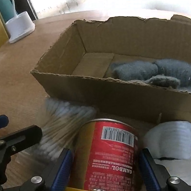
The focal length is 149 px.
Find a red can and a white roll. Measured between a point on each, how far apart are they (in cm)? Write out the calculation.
Red can: at (109, 159), depth ~ 9.6 cm
White roll: at (170, 142), depth ~ 11.5 cm
Difference across the image ~ 5.2 cm
Depth difference = 11.5 - 9.6 = 1.9 cm
Total distance = sqrt(difference across the image**2 + depth difference**2) = sqrt(5.2**2 + 1.9**2) = 5.5 cm
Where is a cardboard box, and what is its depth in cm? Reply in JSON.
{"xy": [155, 103], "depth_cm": 12.1}
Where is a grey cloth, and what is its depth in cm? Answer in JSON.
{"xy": [155, 70], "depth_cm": 15.0}
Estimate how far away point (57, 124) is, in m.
0.15
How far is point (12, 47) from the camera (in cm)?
38.2
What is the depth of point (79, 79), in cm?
12.7
